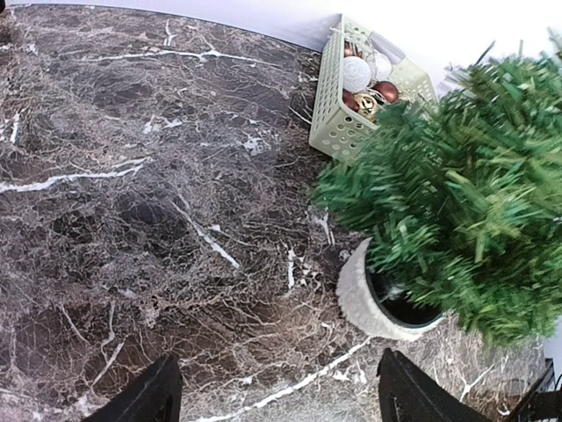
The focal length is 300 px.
From the fingertips, how far forward (along the gripper axis) is the basket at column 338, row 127 (cm)?
27.6
Horizontal alignment with the basket requires moving which way, left or right?
right
Up or down in the image to point at the basket?
up
